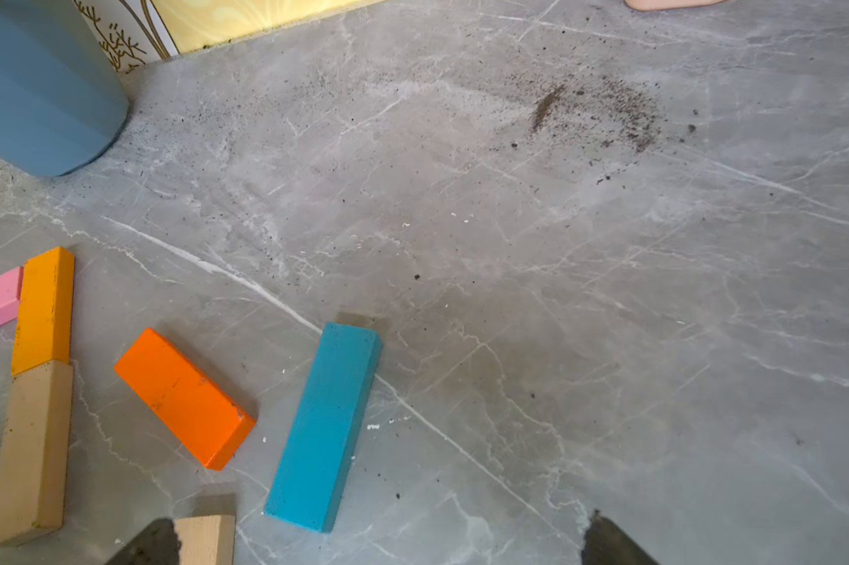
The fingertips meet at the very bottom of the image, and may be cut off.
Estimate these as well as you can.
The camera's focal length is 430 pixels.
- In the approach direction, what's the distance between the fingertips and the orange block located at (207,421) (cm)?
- 10.8 cm
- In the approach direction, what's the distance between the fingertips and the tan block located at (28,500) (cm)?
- 9.1 cm
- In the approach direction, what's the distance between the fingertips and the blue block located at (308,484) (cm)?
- 7.6 cm
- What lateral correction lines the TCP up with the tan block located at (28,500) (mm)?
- left: 179 mm
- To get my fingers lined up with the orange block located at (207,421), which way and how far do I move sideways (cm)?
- left: 8.6 cm
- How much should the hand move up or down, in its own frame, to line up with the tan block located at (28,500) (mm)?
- down: 98 mm
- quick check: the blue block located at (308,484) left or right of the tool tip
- left
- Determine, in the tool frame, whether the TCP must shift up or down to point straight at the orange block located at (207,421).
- down
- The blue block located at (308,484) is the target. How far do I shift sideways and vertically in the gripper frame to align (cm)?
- left: 3.0 cm and down: 6.9 cm
